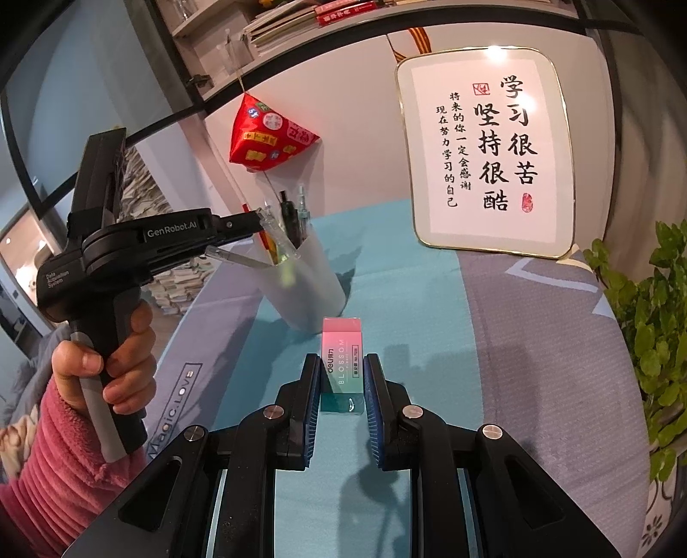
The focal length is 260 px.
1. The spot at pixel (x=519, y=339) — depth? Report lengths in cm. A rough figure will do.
18 cm.
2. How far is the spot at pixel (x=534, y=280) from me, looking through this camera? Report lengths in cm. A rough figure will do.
21 cm.
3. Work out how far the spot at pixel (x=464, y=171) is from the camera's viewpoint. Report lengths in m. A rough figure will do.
0.24 m.
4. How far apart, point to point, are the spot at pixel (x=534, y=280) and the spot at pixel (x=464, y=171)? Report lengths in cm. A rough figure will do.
14 cm.
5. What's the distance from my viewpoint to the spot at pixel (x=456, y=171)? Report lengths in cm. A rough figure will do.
25 cm.
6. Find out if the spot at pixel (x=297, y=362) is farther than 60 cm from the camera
Nope.
